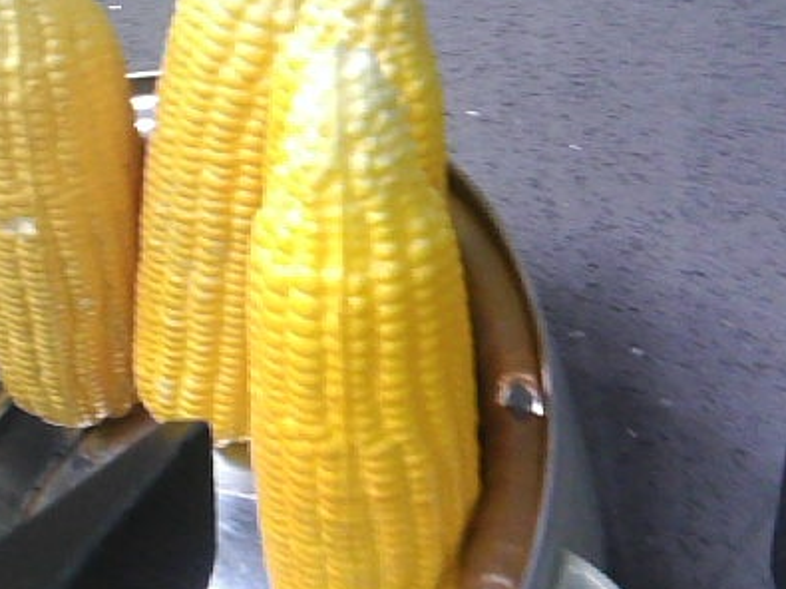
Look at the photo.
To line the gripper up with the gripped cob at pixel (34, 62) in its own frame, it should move 4.3 inches to the left and 1.1 inches up.
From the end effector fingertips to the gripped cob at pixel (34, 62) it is 6.9 inches.
